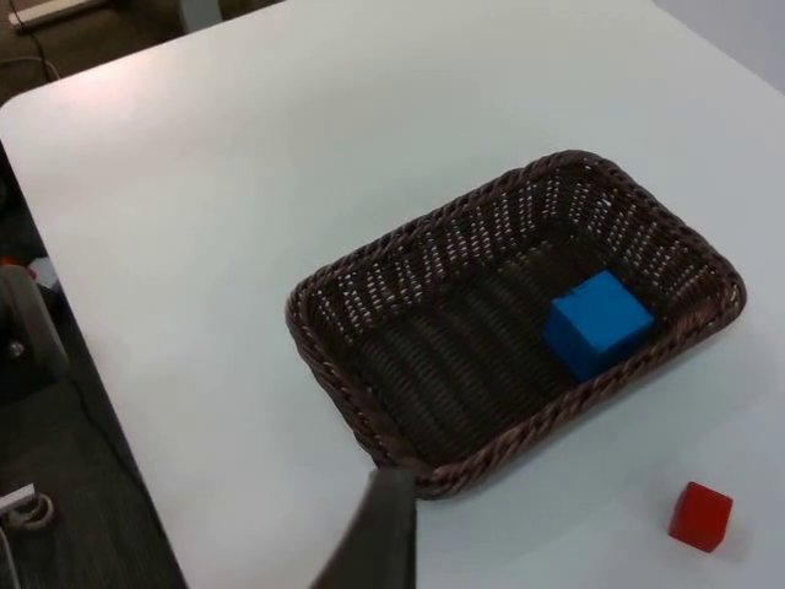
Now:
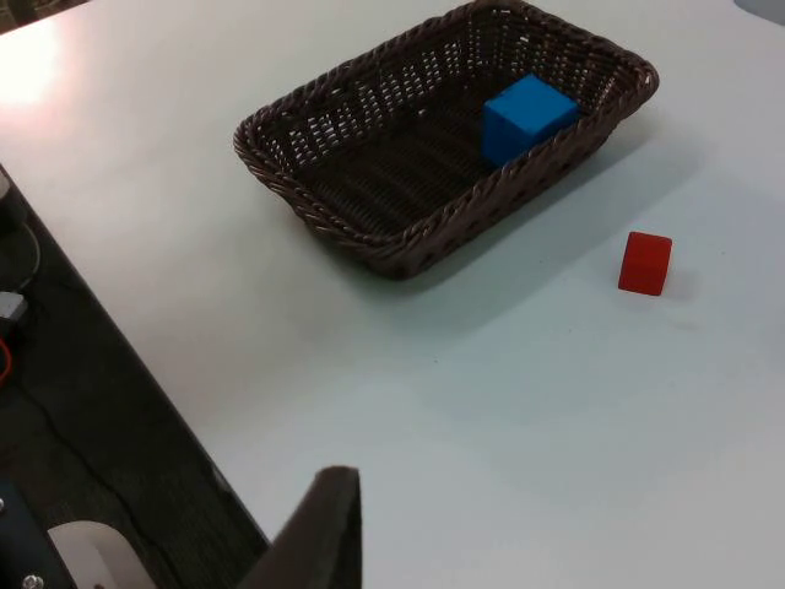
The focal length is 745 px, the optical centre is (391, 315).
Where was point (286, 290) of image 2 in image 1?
[321, 473]
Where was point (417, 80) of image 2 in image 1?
[485, 234]
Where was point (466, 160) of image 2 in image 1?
[526, 336]
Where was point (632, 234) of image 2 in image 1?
[691, 485]
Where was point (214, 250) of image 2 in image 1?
[253, 409]
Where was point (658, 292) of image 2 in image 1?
[710, 549]
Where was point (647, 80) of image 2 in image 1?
[732, 296]
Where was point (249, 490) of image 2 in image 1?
out of view
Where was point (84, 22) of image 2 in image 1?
[147, 78]
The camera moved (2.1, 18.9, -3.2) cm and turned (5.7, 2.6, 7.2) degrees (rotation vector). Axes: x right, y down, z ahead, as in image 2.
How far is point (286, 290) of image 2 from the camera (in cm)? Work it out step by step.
In image 1: (321, 473)
Lens distortion: small
With the camera's turn undone = (321, 473) rotated by (-5.7, -2.6, -7.2) degrees = (310, 563)
Parallax in y = 563 - 290 = 273 px
Pixels from centre = 563 - 315 = 248 px
Depth = (focal length · move down - pixels from centre · move ahead) / parallax = (745 · 18.9 - 248 · (-3.2)) / 273 = (14080.5 - (-793.6)) / 273 = 14874.1 / 273 = 54.5 cm
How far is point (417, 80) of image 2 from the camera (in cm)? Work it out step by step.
In image 1: (485, 234)
Lens distortion: small
With the camera's turn undone = (485, 234) rotated by (-5.7, -2.6, -7.2) degrees = (444, 300)
Parallax in y = 300 - 80 = 220 px
Pixels from centre = 300 - 315 = -15 px
Depth = (focal length · move down - pixels from centre · move ahead) / parallax = (745 · 18.9 - (-15) · (-3.2)) / 220 = (14080.5 - 48) / 220 = 14032.5 / 220 = 63.8 cm
